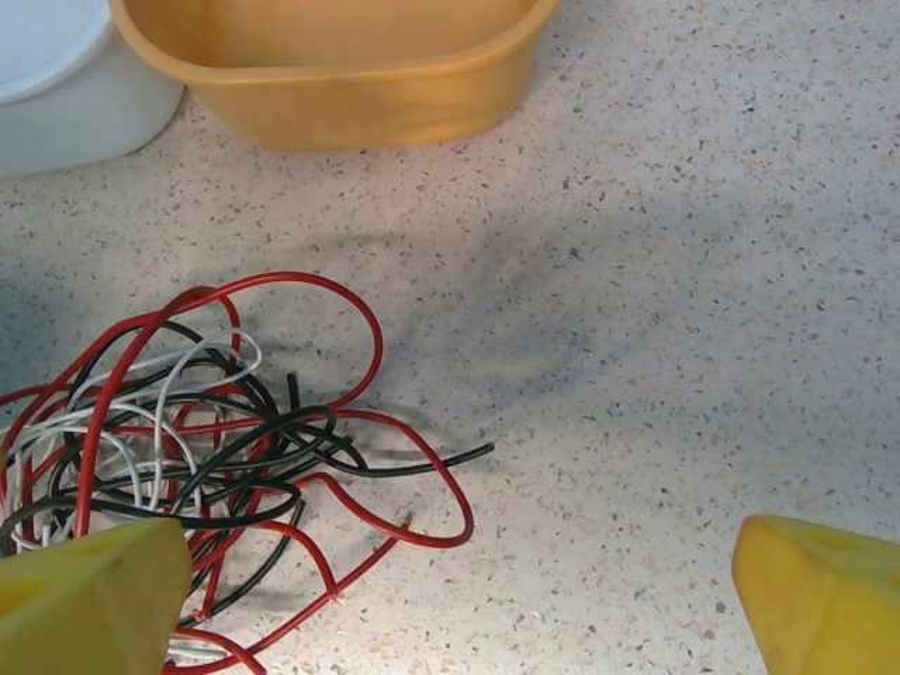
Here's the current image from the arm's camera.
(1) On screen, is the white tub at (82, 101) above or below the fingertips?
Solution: Above.
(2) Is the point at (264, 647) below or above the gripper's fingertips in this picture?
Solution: Below.
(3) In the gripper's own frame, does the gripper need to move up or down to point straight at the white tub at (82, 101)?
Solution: Up.
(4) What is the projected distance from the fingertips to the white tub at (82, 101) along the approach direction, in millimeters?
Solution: Approximately 158 millimeters.
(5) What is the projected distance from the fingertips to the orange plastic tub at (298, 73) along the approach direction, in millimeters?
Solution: Approximately 130 millimeters.
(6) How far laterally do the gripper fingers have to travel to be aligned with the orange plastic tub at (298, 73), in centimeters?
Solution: Left by 5.2 centimeters.
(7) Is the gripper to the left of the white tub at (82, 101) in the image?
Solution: Nope.
